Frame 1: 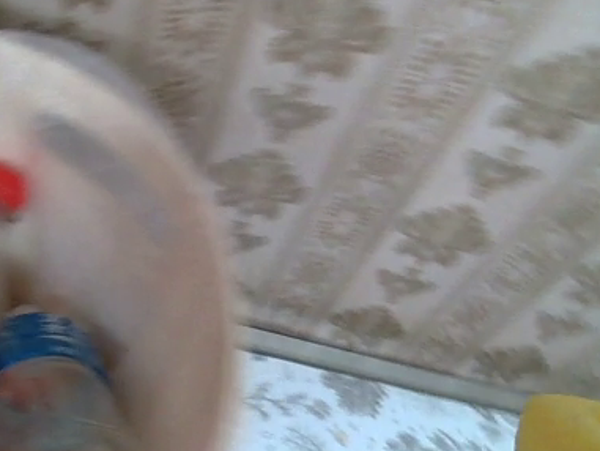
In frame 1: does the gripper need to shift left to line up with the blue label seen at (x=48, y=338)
Yep
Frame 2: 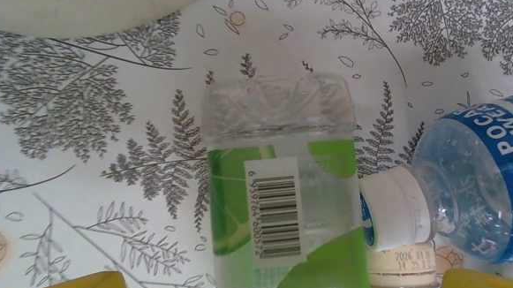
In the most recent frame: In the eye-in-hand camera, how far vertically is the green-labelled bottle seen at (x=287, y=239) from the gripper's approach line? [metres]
up 0.001
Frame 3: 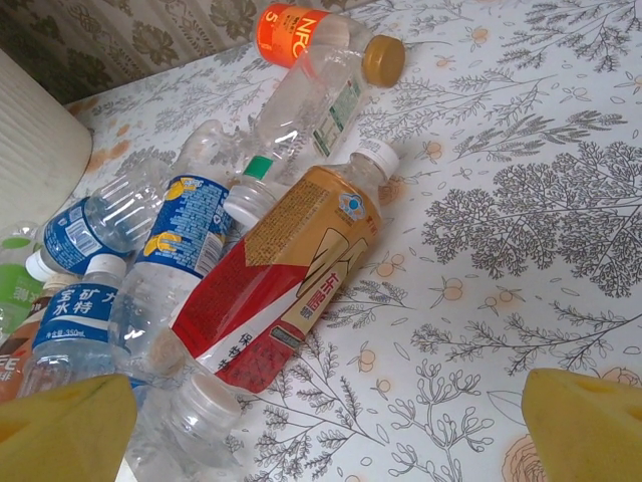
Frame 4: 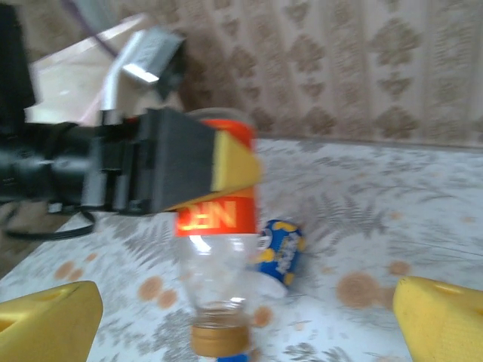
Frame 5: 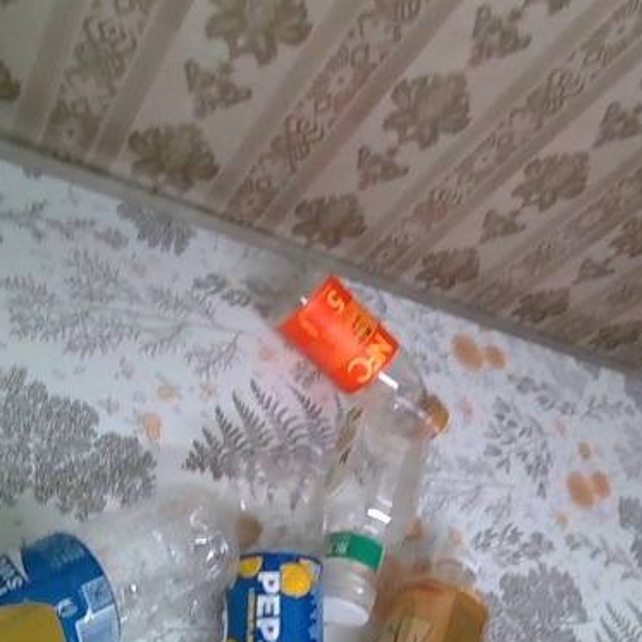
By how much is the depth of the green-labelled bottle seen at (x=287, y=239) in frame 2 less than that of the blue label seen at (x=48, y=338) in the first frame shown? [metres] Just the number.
0.196
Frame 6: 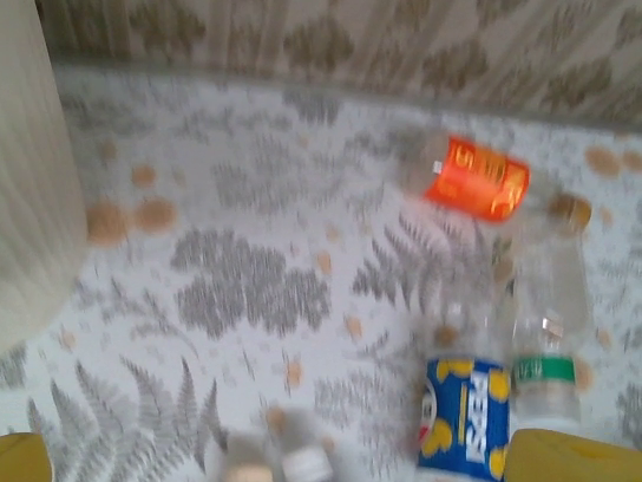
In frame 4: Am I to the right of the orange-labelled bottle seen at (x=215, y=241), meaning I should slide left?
Yep
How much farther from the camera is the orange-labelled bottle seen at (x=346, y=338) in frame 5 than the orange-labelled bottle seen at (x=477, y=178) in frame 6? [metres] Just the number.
0.118
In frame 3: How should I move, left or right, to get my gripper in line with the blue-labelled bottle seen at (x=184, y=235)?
left
